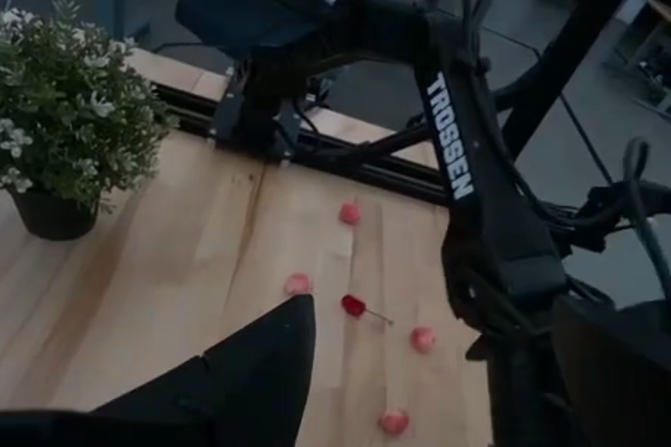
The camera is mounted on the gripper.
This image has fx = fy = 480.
By my estimate, the red fruit at (393, 422) is 472 mm from the camera.
The lateral and vertical move bringing the gripper in line with the red fruit at (393, 422) is 9 mm to the left and 278 mm down.
